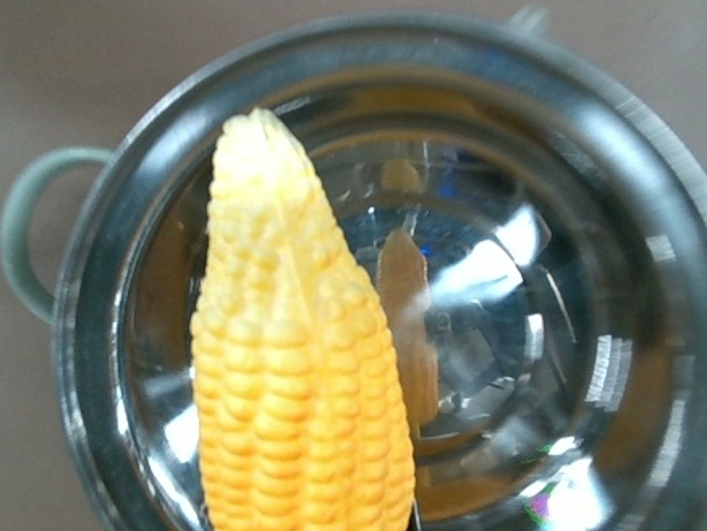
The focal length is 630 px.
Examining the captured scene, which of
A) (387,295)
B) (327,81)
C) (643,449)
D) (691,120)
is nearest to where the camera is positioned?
(327,81)

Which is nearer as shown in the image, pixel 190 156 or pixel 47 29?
pixel 190 156

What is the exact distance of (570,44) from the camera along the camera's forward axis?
0.318 meters

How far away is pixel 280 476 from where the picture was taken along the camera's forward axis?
0.380ft

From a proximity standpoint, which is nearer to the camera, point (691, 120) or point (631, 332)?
point (631, 332)

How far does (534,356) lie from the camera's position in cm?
28.0

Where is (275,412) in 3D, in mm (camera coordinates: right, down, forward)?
(-14, 27, 113)

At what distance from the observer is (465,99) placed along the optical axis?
0.702 ft

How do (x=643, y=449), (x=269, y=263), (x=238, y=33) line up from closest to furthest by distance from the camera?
(x=269, y=263)
(x=643, y=449)
(x=238, y=33)

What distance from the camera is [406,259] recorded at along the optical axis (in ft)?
0.910

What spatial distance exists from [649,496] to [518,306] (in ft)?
0.311

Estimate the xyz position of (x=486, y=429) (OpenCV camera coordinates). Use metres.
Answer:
(0.062, 0.077, 0.287)

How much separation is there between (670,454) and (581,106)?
12.6 centimetres

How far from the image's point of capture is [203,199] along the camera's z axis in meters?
0.217

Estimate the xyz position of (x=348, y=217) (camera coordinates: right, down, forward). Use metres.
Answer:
(-0.002, -0.020, 0.271)

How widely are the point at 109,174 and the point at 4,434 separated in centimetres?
25.1

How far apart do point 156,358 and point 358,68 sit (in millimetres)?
125

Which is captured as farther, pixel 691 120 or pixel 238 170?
pixel 691 120

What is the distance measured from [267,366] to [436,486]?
19.8cm

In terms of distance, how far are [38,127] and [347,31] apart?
24.4 centimetres

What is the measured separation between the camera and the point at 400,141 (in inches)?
9.60

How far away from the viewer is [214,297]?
11.7 cm

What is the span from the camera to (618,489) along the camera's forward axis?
0.232 meters
